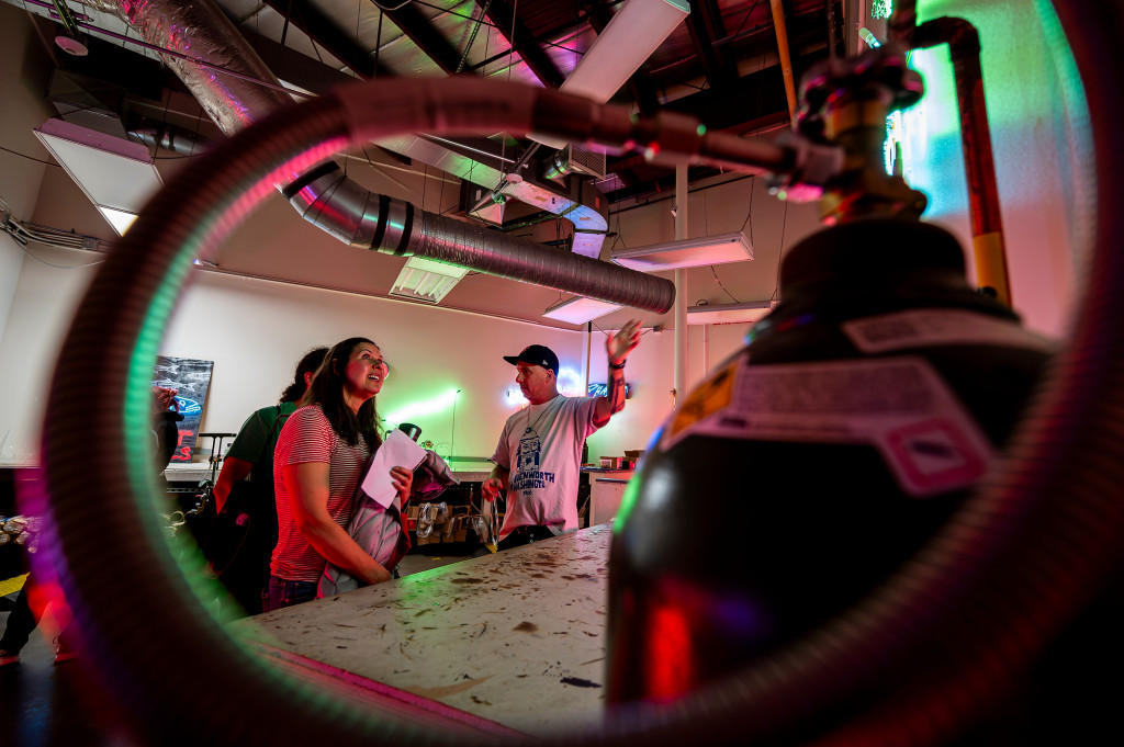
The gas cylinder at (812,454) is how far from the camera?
34.1 cm.
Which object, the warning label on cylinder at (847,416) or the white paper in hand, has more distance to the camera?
The white paper in hand.
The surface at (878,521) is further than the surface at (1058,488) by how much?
4.8 cm.
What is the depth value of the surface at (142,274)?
35.1 cm.
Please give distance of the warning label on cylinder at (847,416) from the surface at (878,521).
6.0 cm.
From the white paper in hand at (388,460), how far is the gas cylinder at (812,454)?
143.1 cm.
